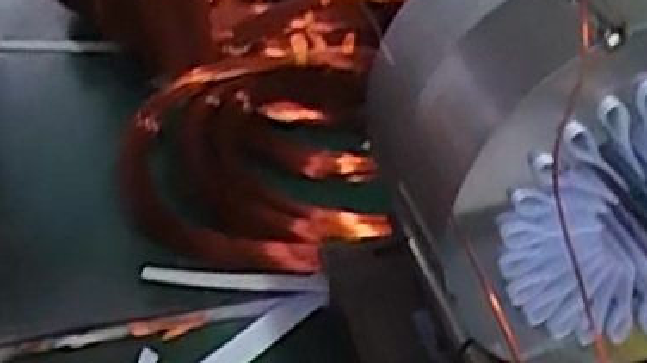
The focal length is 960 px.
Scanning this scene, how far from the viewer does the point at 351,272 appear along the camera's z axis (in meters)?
0.475

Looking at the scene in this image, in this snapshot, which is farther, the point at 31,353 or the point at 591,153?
the point at 31,353

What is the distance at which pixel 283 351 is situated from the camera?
46.3 cm

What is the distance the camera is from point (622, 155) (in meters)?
0.337

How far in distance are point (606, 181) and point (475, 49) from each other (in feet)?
0.228

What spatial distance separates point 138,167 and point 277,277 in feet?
0.536

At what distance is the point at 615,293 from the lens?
0.372 metres

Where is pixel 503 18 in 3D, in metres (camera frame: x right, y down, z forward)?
(0.067, -0.061, 0.359)

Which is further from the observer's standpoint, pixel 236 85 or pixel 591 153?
pixel 236 85

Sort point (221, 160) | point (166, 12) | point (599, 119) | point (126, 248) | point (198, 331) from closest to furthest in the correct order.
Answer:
point (599, 119), point (198, 331), point (126, 248), point (221, 160), point (166, 12)

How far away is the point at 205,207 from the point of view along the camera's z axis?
1.974 ft

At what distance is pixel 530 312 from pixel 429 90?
0.305 feet

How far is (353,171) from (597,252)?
25.8 centimetres

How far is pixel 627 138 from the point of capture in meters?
0.333

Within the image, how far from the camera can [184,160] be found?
58.8 cm

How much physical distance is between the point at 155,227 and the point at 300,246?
81 millimetres

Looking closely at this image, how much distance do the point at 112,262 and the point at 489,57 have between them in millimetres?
234

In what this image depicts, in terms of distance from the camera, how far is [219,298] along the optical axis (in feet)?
1.547

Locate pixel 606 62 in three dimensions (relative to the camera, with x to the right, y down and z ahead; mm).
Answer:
(92, -39, 313)

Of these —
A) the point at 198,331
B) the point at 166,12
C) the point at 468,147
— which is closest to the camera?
the point at 468,147

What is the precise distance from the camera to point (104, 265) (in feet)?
1.656

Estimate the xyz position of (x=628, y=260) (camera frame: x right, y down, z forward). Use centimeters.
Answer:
(11.5, 3.0, 36.5)

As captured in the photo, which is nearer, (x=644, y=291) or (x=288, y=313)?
(x=644, y=291)
